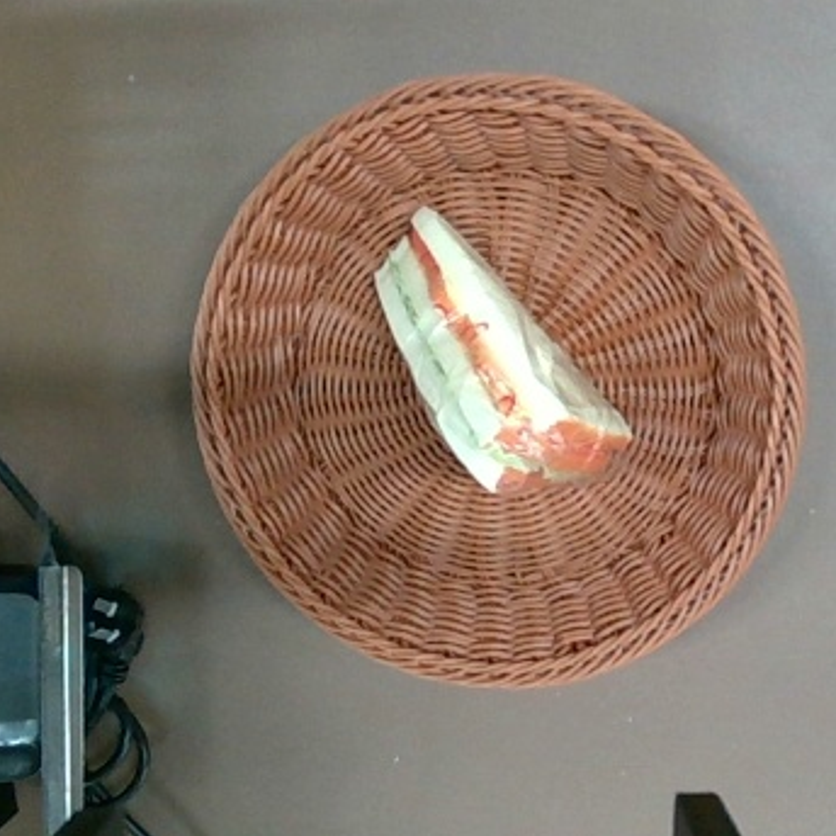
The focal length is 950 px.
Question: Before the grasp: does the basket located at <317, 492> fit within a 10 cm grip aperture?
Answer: no

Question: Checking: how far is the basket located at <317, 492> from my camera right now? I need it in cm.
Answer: 50.9

